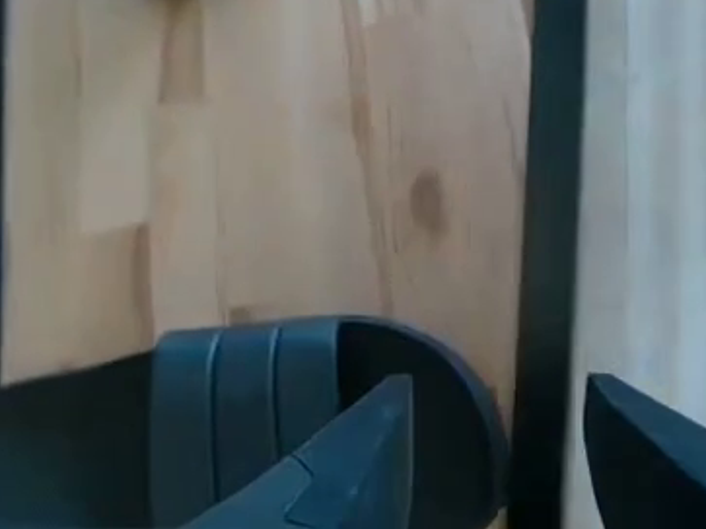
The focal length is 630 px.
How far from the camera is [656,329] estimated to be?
0.889 feet

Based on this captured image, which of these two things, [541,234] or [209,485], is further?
[541,234]

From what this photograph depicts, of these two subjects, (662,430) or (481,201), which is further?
(481,201)

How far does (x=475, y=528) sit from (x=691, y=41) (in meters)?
0.254

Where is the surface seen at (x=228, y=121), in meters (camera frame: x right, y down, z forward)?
(-0.068, -0.079, 0.370)

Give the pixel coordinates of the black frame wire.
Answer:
(551,234)

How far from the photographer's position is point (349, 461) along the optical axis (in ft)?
0.237

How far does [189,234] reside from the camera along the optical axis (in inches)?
14.18

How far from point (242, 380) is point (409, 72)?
184mm

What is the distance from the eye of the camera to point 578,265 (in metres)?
0.289

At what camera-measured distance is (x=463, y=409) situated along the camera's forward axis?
0.818 ft

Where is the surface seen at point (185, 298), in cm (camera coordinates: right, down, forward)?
(-8.7, 1.9, 35.2)

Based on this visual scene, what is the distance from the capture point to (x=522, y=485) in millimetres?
272

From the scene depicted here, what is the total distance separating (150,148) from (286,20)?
0.107 m

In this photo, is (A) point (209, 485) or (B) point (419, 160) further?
(B) point (419, 160)

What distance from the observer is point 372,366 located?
10.38 inches

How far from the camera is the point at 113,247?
0.373 m

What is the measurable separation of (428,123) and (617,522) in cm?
27.1
